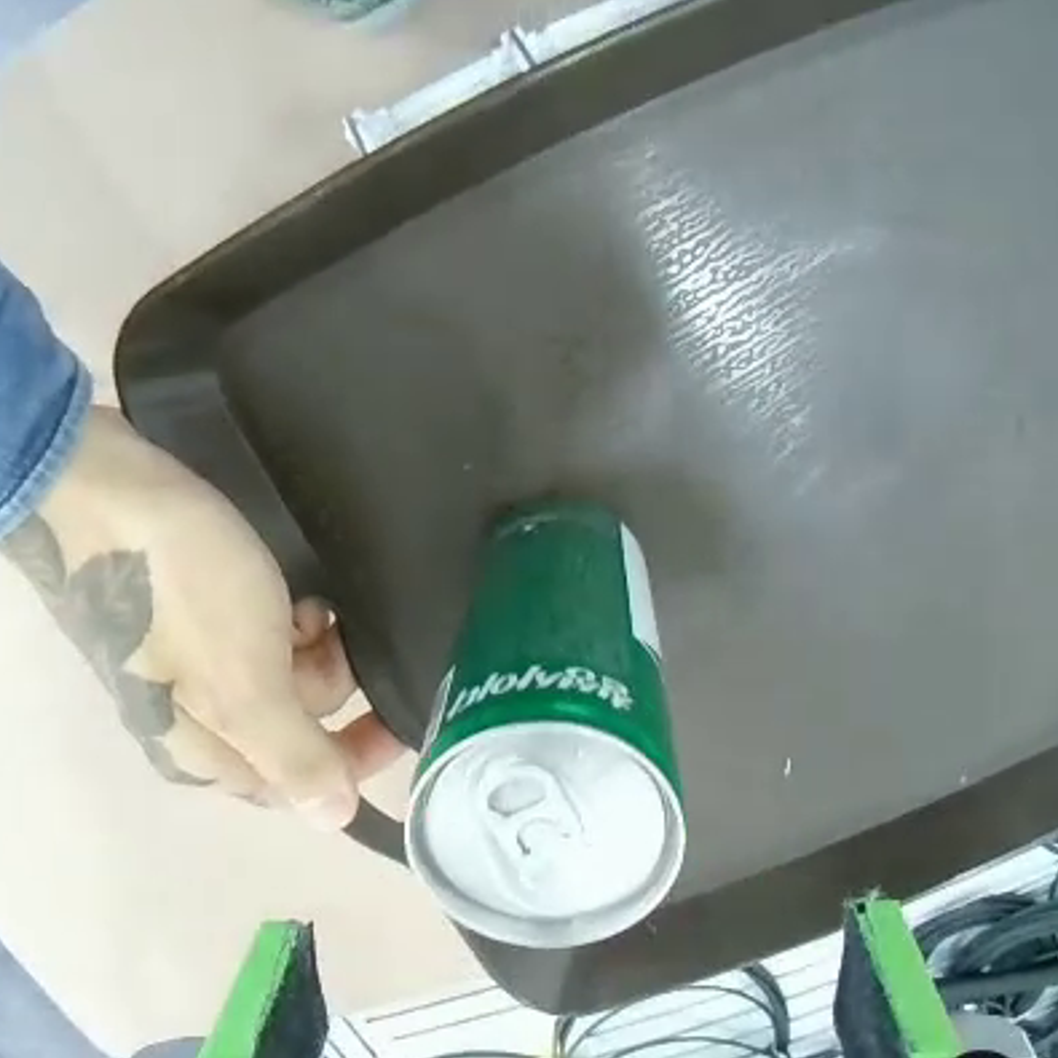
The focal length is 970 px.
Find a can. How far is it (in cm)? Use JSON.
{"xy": [547, 823], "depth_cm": 17.3}
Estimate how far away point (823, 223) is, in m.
0.240
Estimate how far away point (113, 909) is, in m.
0.619
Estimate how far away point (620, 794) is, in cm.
17.0
